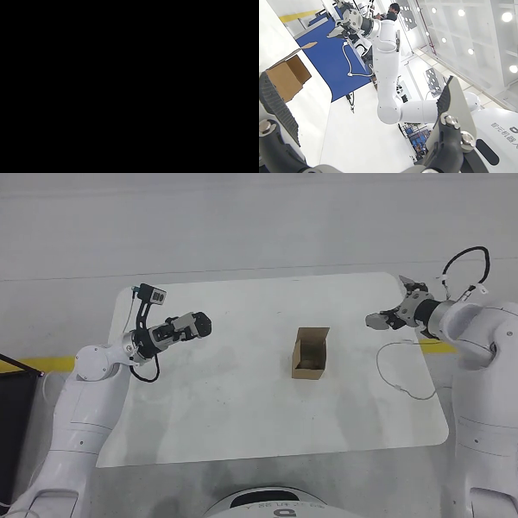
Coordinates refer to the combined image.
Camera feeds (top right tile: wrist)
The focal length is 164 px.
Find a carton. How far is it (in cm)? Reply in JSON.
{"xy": [288, 79], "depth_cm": 34.7}
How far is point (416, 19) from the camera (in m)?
6.48
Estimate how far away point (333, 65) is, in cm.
132.4
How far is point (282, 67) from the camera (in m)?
0.34
